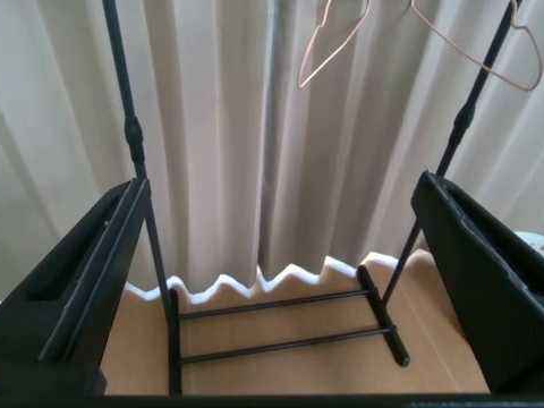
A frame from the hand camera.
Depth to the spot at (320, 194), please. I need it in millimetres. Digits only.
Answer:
1198
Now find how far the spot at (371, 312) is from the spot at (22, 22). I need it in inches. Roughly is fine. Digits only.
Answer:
53
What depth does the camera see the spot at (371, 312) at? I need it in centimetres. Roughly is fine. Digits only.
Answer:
139
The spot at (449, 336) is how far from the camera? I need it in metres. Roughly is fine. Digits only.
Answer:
1.34
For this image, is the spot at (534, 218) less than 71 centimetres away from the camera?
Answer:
no
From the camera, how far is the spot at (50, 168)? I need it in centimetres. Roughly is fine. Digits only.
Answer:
93
